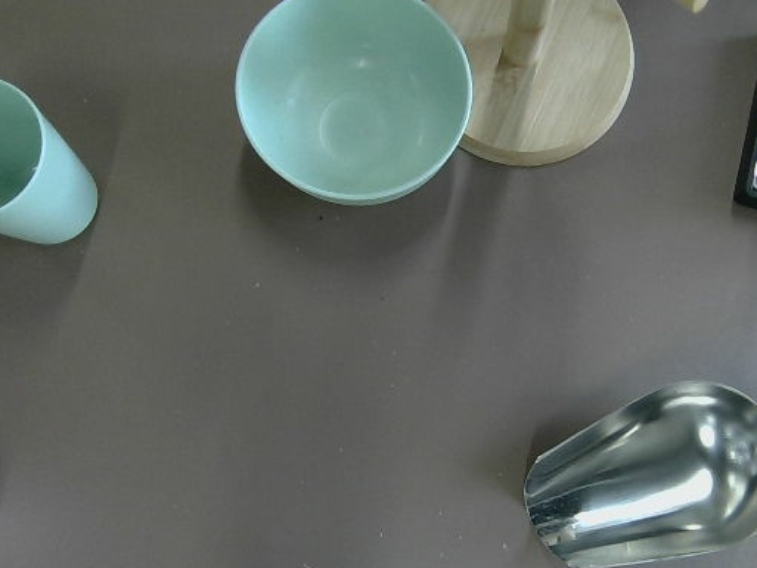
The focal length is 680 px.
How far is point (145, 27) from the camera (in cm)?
45.2
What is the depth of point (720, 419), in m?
0.404
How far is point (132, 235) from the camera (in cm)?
43.2
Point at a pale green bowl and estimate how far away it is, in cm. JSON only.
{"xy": [353, 96], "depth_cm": 44.6}
